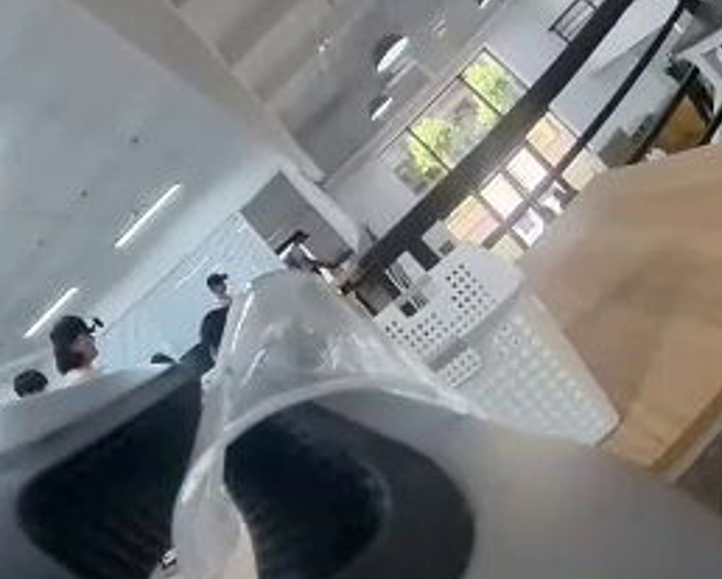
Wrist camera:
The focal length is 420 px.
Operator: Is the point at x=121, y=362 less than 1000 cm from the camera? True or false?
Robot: true
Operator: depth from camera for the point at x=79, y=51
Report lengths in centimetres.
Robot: 248.0 cm
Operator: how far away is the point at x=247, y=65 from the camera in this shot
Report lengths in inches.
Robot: 174.8 in
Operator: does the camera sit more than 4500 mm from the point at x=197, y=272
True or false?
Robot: true
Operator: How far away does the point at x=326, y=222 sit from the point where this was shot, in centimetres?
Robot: 594.3 cm
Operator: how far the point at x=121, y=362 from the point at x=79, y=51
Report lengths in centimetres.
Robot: 482.6 cm
